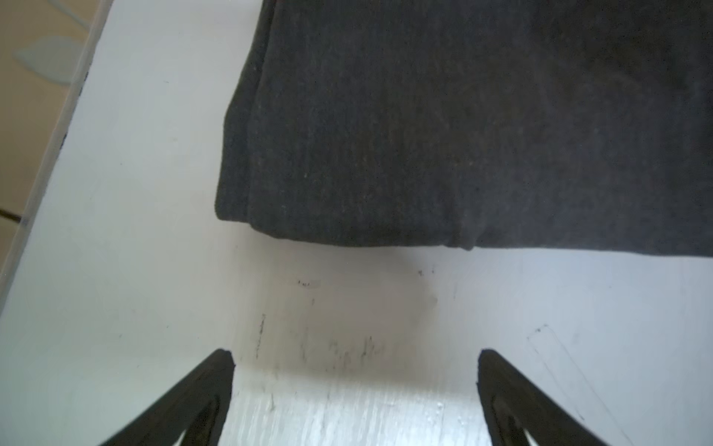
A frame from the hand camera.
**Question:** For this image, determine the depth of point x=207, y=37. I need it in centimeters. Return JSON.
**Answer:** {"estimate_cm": 15.9}

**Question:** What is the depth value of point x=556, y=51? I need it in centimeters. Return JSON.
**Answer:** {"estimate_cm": 10.9}

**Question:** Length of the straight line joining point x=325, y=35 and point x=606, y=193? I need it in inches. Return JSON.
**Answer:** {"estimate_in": 5.1}

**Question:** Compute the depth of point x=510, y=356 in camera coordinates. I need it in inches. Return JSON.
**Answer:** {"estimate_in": 4.6}

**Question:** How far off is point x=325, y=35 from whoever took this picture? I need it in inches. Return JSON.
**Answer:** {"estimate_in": 4.5}

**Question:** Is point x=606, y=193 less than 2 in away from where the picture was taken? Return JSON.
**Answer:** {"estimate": false}

